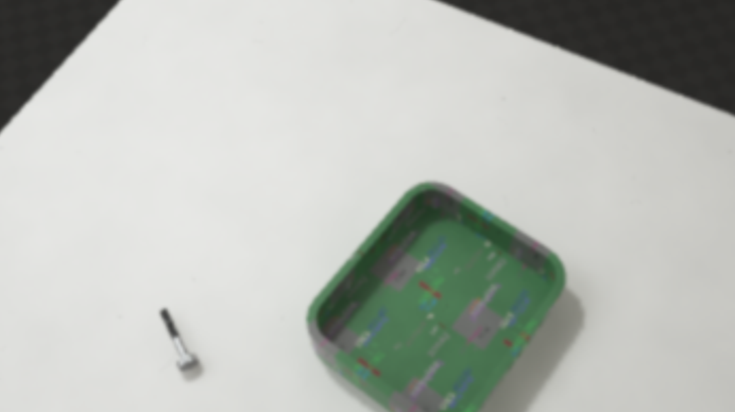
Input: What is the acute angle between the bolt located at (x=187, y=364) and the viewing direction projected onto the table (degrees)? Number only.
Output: 28
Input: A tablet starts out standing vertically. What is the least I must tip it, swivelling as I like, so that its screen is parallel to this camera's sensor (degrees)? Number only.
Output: 60
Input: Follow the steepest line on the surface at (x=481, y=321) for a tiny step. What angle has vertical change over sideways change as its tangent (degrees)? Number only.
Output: 0
